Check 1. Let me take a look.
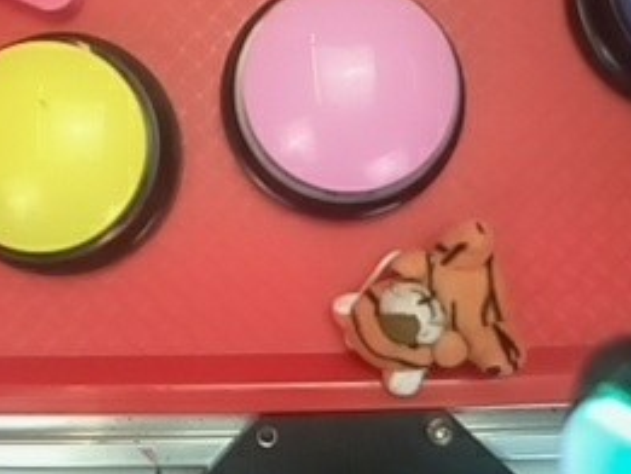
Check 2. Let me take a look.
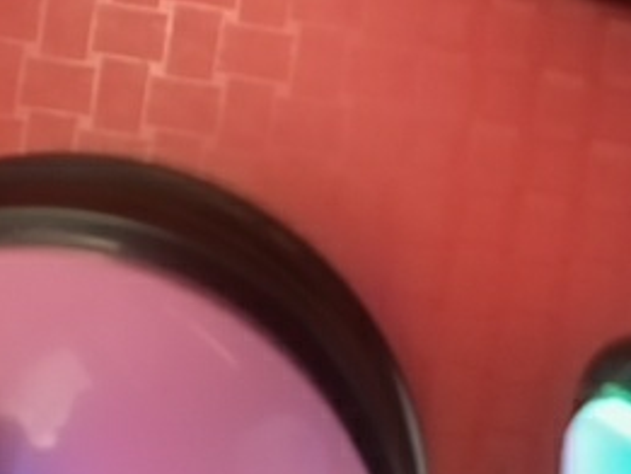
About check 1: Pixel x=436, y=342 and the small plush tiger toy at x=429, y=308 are 1.2 cm apart.
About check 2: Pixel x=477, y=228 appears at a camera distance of 10.9 cm.
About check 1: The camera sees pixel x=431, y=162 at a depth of 27.3 cm.
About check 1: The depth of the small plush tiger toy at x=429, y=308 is 26.2 cm.
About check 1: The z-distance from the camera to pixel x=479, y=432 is 29.2 cm.
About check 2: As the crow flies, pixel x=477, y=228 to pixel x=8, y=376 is 6.3 cm.
